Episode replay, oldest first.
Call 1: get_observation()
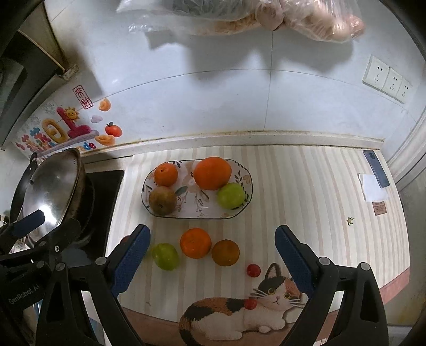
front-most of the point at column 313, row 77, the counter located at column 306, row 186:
the point at column 313, row 77
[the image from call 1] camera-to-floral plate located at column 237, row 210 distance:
14 in
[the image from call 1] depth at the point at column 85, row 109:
13 in
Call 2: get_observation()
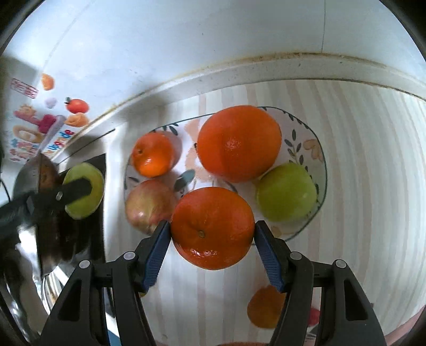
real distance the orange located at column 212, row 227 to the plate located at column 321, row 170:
5 in
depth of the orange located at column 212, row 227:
4 in
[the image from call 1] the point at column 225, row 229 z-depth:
14 in
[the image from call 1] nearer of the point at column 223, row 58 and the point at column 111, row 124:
the point at column 223, row 58
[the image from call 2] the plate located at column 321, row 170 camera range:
6 in
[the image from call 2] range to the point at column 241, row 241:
4 in
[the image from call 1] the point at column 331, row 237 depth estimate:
12 in
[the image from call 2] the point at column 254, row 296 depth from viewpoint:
5 in
